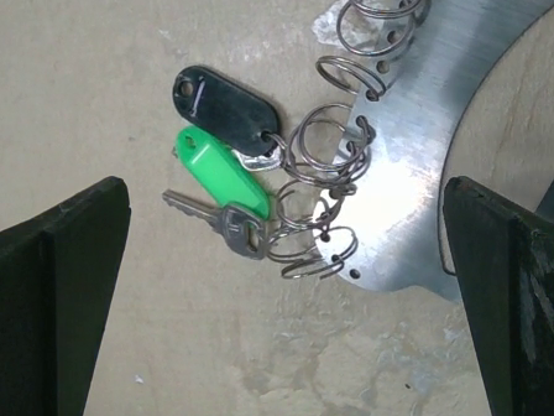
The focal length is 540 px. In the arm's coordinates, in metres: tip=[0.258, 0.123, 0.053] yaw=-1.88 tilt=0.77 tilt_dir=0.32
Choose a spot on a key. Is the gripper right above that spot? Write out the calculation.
Key: pixel (241, 229)
Going straight down, the gripper lands at: (348, 145)
Error right in the image ≈ -0.044 m
Error up in the image ≈ -0.041 m
Image right, in the arm's axes = (cos(yaw), sin(yaw)) = (cos(-1.88), sin(-1.88)) = (-0.304, -0.953)
Image up, in the arm's axes = (-sin(yaw), cos(yaw)) = (0.953, -0.304)
Move = error right × image right + error up × image up = -0.044 × (-0.304, -0.953) + (-0.041) × (0.953, -0.304) = (-0.026, 0.054) m
New position = tip + move = (0.258, 0.123) + (-0.026, 0.054) = (0.232, 0.177) m
Length of the move = √((-0.026)² + 0.054²) = 0.060 m
Lined up (within 0.02 m)? 0.060 ≥ 0.02, so no
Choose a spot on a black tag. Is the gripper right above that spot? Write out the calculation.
Black tag: pixel (225, 105)
Going straight down, the gripper lands at: (348, 145)
Error right in the image ≈ -0.047 m
Error up in the image ≈ 0.009 m
Image right, in the arm's axes = (cos(yaw), sin(yaw)) = (cos(-1.88), sin(-1.88)) = (-0.304, -0.953)
Image up, in the arm's axes = (-sin(yaw), cos(yaw)) = (0.953, -0.304)
Move = error right × image right + error up × image up = -0.047 × (-0.304, -0.953) + 0.009 × (0.953, -0.304) = (0.023, 0.042) m
New position = tip + move = (0.258, 0.123) + (0.023, 0.042) = (0.281, 0.165) m
Length of the move = √(0.023² + 0.042²) = 0.048 m
Lined up (within 0.02 m)? 0.048 ≥ 0.02, so no
